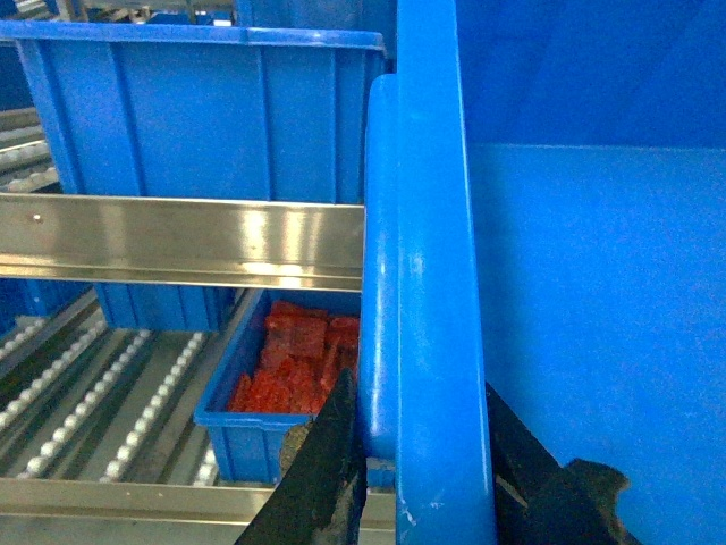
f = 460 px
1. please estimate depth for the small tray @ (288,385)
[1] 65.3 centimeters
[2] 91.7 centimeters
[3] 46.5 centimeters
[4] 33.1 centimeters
2
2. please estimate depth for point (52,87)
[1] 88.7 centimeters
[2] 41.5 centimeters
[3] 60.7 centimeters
2
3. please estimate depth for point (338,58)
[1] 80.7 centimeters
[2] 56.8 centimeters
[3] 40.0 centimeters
3
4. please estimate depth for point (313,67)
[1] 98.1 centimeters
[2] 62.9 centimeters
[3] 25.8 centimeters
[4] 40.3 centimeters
4
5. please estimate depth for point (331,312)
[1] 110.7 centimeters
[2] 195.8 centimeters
1
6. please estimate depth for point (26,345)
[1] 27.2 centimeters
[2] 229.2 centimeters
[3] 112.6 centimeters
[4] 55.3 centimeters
3
